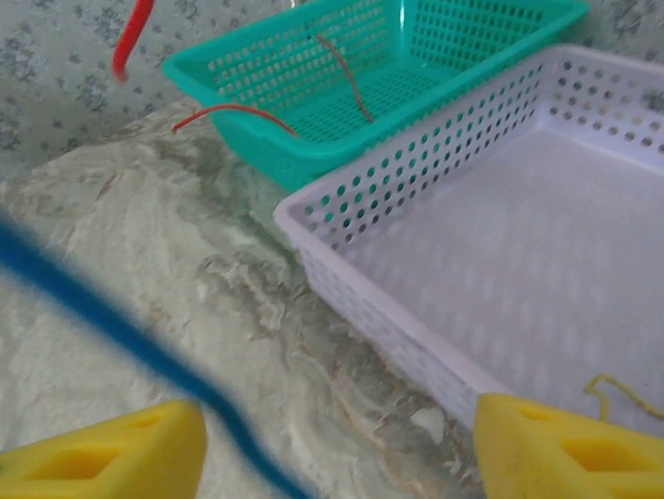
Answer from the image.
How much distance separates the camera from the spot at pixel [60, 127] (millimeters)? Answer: 570 millimeters.
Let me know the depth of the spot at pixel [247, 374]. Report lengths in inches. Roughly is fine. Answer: 12 inches.
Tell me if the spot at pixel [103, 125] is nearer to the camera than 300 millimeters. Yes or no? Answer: No.
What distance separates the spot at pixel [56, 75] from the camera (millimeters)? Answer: 541 millimeters.
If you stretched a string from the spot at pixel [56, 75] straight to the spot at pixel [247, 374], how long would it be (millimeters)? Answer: 485 millimeters.
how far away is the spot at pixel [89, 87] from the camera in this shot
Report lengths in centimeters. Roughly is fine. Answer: 57 centimeters.
